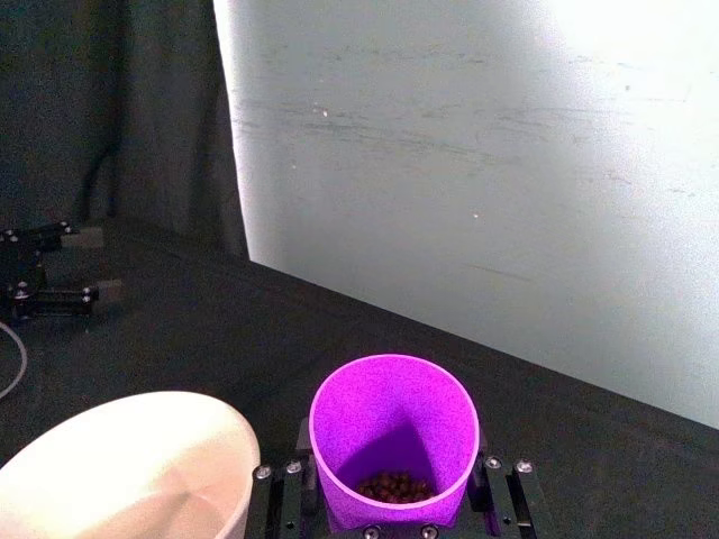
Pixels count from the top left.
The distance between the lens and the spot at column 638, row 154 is 58 centimetres.
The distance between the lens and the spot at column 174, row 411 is 28 centimetres.
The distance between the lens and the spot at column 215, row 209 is 95 centimetres.
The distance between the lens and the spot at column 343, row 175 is 87 centimetres.
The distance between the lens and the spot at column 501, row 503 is 13 centimetres.
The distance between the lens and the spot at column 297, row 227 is 100 centimetres.
